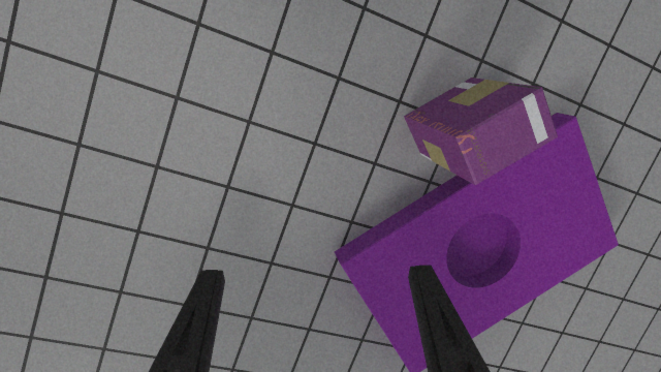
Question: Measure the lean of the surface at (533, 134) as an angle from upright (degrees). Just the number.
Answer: 90

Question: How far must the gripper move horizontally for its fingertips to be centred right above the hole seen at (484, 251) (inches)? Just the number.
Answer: 3.9

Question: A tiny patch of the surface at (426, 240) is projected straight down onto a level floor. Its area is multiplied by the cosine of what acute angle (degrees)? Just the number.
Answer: 0

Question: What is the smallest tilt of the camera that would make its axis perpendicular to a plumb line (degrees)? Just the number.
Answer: 69

